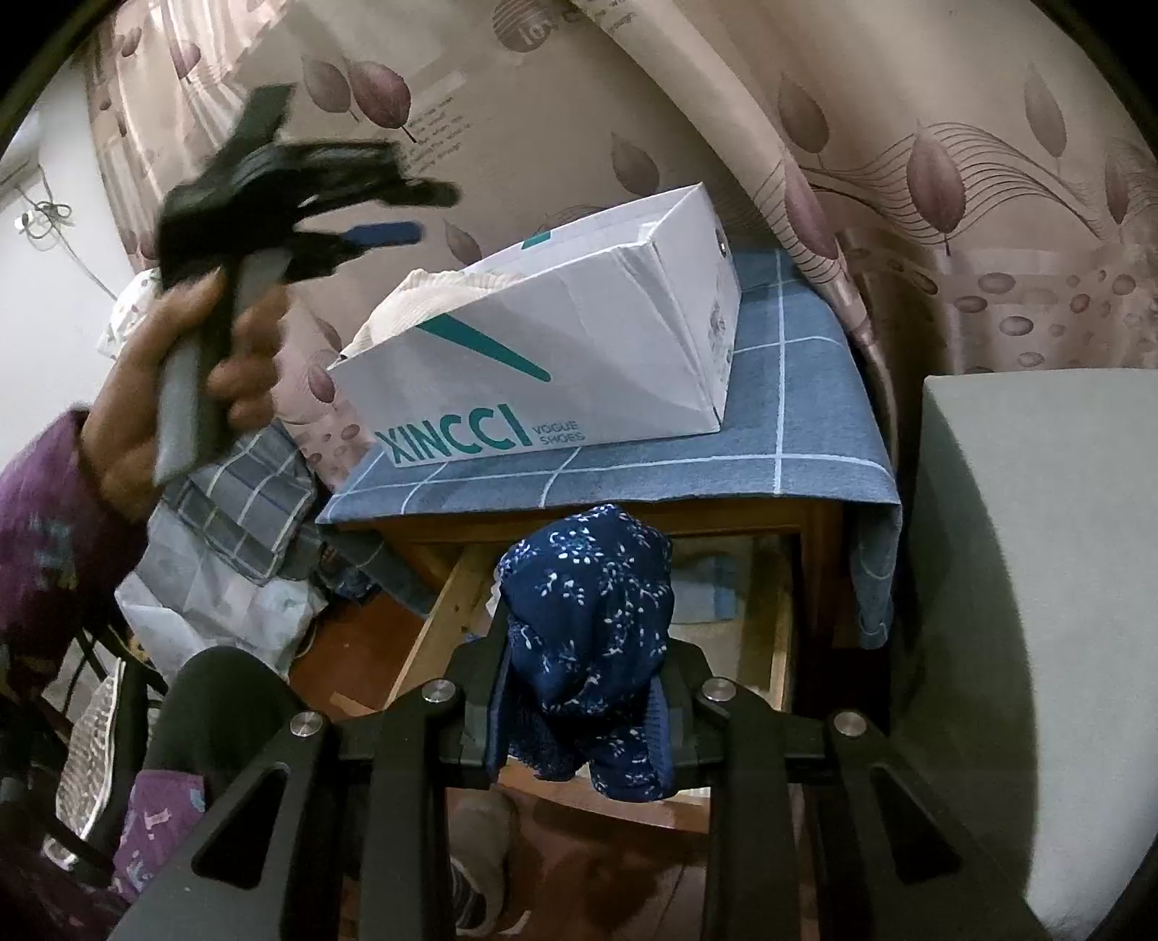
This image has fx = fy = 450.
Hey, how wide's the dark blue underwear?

Looks like 3 centimeters.

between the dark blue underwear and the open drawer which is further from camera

Probably the open drawer.

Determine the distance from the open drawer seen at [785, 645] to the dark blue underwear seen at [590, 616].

Best guess: 26 centimeters.

